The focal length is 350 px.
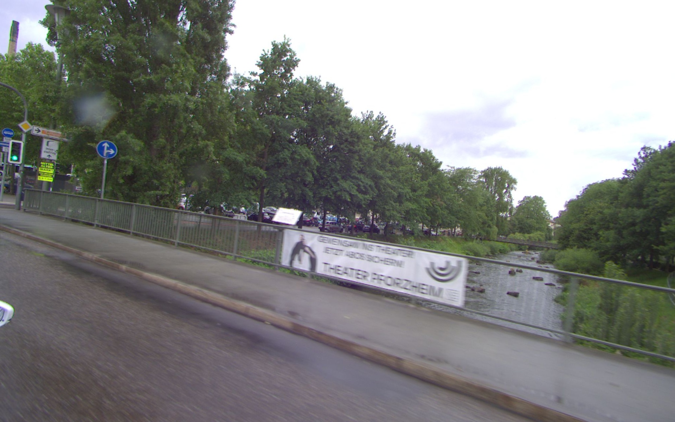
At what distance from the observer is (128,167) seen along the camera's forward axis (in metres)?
15.6

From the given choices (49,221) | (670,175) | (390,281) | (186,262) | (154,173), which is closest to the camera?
(390,281)

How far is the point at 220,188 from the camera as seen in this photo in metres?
23.4

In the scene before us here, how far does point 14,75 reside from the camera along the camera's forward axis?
1135 inches

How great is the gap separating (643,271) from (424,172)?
111 feet

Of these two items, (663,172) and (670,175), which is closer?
(670,175)

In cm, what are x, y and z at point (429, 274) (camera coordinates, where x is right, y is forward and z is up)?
(159, 610, -92)

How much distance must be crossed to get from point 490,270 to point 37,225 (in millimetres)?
13458

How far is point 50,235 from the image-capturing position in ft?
31.0

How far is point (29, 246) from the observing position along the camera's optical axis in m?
8.18

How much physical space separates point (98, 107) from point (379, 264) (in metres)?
15.7

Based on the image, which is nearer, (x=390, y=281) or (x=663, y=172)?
(x=390, y=281)

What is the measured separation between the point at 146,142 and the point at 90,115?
276 centimetres

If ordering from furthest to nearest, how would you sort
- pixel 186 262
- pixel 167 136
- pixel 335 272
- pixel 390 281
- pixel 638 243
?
pixel 638 243 > pixel 167 136 > pixel 186 262 > pixel 335 272 > pixel 390 281

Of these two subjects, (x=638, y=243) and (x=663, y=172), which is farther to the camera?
(x=638, y=243)

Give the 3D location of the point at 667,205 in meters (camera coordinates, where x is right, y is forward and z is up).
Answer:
(25.07, 26.52, 1.12)

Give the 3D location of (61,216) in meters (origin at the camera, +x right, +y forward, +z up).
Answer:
(-10.89, 13.61, 0.17)

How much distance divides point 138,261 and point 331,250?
4.18 meters

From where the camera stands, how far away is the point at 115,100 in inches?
615

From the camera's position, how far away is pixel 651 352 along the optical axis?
1368 centimetres

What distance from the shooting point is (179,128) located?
17.5 m

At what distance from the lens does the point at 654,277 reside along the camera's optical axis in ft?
133

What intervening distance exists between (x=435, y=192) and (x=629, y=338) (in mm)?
44940
